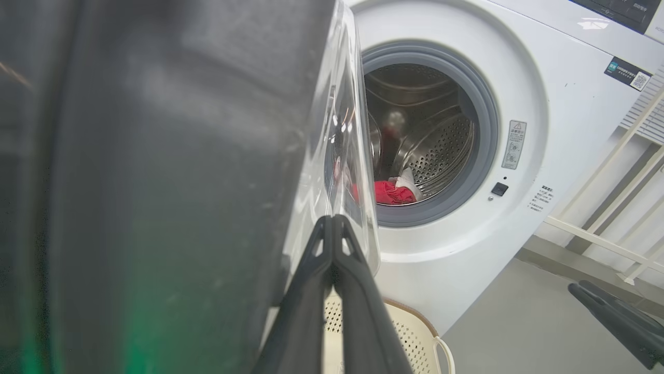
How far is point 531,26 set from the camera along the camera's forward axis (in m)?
0.354

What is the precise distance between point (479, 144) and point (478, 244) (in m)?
0.202

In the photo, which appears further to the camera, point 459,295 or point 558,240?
point 558,240

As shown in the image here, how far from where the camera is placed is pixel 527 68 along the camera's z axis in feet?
1.232

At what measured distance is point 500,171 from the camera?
0.455 metres

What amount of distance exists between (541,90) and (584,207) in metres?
1.383

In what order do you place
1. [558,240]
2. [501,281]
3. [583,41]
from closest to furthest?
[583,41] → [501,281] → [558,240]

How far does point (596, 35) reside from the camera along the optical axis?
0.340 metres

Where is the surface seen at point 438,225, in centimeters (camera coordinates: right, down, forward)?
(22.4, 9.2, 52.7)

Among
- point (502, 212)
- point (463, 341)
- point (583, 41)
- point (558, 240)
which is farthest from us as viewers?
point (558, 240)

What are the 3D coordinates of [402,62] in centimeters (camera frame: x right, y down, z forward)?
(11.9, -19.6, 41.3)

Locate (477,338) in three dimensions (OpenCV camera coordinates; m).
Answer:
(0.447, 0.478, 0.752)

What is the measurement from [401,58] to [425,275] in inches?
17.51

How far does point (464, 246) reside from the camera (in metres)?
0.512

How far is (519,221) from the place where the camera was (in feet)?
1.522

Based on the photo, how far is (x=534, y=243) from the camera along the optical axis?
1.314 meters

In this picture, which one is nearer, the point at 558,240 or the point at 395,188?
the point at 395,188

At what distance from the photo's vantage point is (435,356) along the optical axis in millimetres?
523

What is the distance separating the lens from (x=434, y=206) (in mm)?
513

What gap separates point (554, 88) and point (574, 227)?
139.7 cm

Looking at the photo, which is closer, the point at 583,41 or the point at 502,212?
the point at 583,41

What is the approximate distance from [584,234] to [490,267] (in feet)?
4.320

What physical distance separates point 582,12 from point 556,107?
136 millimetres
